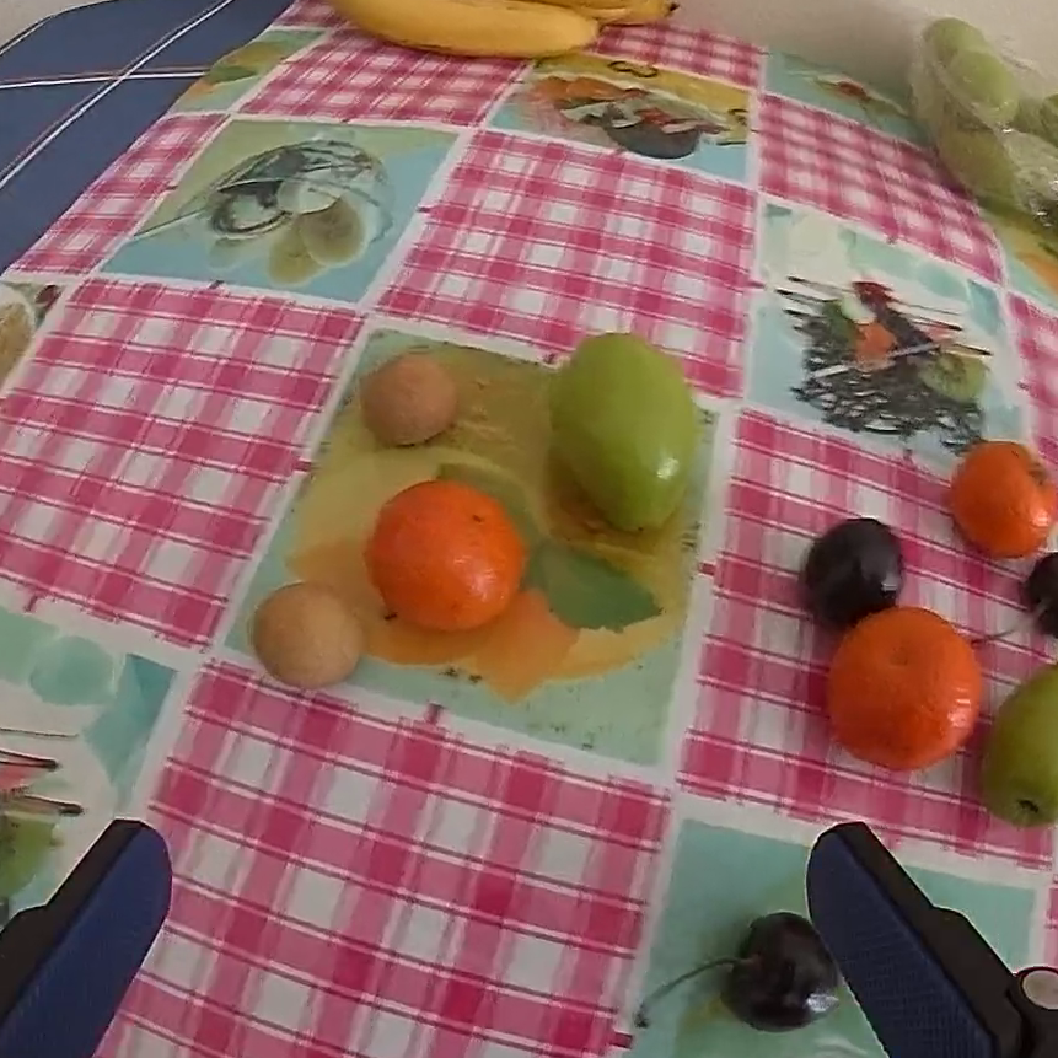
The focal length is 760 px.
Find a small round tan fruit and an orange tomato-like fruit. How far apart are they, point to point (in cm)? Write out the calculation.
Small round tan fruit: at (306, 635), depth ≈ 17.0 cm
Orange tomato-like fruit: at (442, 552), depth ≈ 17.1 cm
Gap in the image plane ≈ 3.7 cm
Depth gap = 17.1 - 17.0 = 0.1 cm
Distance = √(gap in the image plane² + depth gap²) = √(3.7² + 0.1²) = 3.7 cm
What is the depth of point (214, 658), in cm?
18.9
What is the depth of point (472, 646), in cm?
19.2
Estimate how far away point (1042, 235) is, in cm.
28.9
